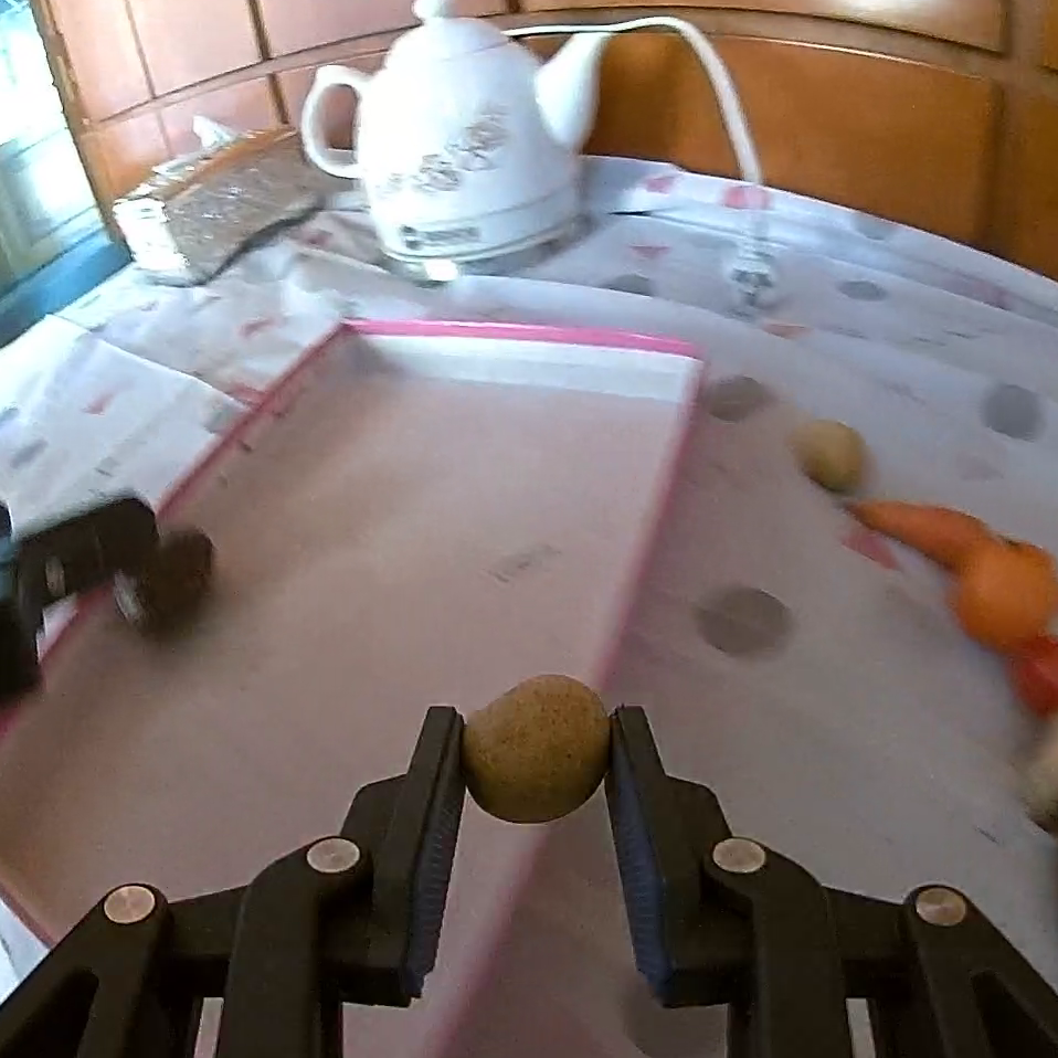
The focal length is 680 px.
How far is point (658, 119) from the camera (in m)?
0.43
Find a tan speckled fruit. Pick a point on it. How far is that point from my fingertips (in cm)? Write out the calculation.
Where the fingertips would meet: at (537, 730), depth ≈ 12.9 cm
Tan speckled fruit: at (536, 747), depth ≈ 10.6 cm
Forward = object depth - fingertip depth = 10.6 - 12.9 = -2.3 cm
Right of the fingertips ≈ 0.0 cm
Down from the fingertips ≈ -0.4 cm
Distance = √(forward² + right² + down²) = √((-2.3)² + 0.0² + (-0.4)²) = 2.3 cm
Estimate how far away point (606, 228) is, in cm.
44.6
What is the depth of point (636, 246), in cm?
41.7
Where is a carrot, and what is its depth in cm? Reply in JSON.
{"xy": [918, 528], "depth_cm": 22.0}
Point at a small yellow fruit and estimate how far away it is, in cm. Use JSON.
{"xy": [832, 451], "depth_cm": 23.9}
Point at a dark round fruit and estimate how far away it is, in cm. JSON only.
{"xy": [173, 589], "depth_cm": 22.4}
